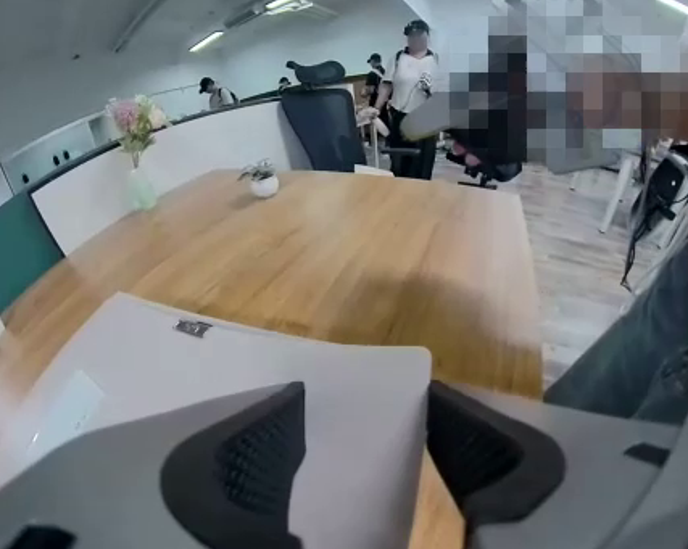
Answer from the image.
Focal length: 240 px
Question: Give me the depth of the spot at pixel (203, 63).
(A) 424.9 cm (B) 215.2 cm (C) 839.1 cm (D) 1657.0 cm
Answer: (A) 424.9 cm

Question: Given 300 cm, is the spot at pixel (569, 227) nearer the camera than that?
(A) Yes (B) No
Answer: (A) Yes

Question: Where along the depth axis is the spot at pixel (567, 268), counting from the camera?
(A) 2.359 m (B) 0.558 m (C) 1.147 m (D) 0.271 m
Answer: (C) 1.147 m

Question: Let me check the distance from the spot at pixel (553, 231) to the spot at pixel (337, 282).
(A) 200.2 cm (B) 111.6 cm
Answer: (A) 200.2 cm

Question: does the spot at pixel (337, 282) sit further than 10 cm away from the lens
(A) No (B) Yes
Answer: (B) Yes

